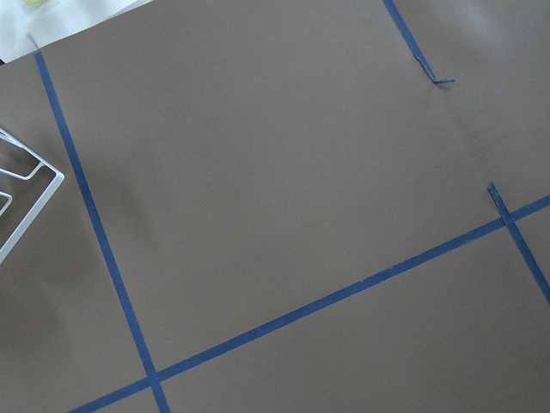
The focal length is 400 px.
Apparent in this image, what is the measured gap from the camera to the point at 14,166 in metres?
0.442

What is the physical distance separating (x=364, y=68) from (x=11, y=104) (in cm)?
40.7

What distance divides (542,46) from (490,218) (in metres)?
0.209

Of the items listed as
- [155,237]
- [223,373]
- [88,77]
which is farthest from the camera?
[88,77]

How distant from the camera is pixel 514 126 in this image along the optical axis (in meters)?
0.430

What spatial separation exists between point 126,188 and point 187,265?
10.9 centimetres

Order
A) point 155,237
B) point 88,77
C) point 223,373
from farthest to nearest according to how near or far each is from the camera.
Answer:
point 88,77 > point 155,237 > point 223,373

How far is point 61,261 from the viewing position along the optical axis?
0.426 metres

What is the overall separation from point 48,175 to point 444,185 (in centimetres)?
42.8

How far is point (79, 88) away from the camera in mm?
459

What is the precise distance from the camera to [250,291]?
1.355 ft

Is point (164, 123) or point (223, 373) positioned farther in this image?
point (164, 123)

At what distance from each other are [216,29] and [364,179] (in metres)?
0.243

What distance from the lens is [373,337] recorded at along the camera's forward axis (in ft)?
1.314

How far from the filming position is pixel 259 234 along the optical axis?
0.422 metres

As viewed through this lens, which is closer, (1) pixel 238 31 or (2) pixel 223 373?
(2) pixel 223 373

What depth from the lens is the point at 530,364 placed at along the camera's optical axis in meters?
0.390

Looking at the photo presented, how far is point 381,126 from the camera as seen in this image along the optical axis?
1.432 feet

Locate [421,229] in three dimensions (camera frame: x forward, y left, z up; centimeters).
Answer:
(41.6, -15.2, -2.1)

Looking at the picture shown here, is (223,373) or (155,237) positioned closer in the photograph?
(223,373)

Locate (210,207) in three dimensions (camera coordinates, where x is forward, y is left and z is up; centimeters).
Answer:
(42.9, 7.0, 0.1)

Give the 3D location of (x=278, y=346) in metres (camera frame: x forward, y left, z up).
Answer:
(0.403, -0.003, -0.138)
